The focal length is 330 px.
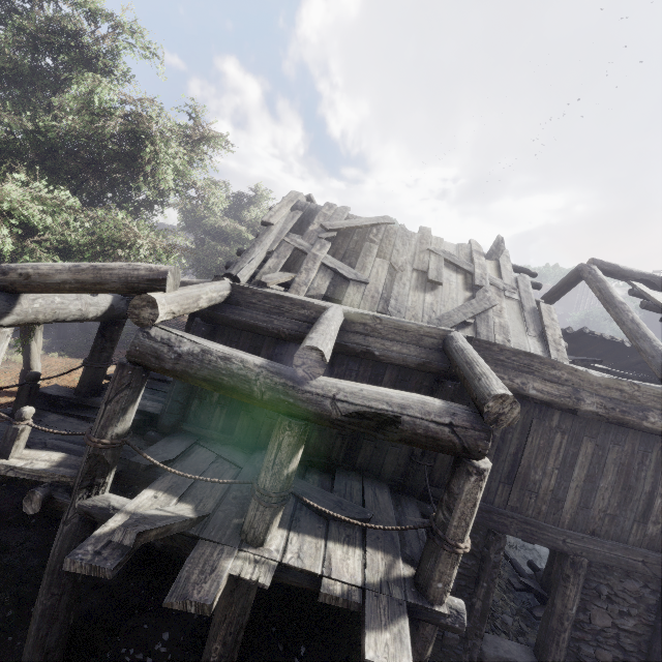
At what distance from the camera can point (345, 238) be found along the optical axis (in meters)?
9.02

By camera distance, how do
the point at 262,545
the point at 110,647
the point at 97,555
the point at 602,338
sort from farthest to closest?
the point at 602,338, the point at 110,647, the point at 262,545, the point at 97,555

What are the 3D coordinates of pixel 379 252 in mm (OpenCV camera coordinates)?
(1277, -2074, 8789)

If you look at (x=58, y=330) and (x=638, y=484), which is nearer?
(x=638, y=484)

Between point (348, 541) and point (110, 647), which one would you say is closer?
point (348, 541)

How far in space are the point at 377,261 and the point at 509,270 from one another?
3.87 m

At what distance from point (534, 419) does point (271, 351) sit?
4.99m

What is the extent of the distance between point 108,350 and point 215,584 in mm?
5449

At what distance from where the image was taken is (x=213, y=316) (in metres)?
6.30

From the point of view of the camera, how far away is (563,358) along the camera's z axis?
7.02 m

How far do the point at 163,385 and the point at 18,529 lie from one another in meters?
3.81

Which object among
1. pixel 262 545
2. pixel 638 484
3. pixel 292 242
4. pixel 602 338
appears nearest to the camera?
pixel 262 545

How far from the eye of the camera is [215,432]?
21.0 ft

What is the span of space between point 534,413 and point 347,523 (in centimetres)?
389

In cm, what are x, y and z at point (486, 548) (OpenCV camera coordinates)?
(286, 400, 609)

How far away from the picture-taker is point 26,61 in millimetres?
8867

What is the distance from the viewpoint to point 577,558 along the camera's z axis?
595 centimetres

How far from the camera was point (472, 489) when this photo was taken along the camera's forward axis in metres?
3.86

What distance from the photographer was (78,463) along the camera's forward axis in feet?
15.1

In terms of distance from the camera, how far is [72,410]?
6.69 m

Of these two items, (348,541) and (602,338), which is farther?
(602,338)

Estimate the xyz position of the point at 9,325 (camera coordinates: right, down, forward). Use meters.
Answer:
(-4.61, -0.08, 4.75)

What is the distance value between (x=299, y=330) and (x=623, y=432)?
20.0 ft
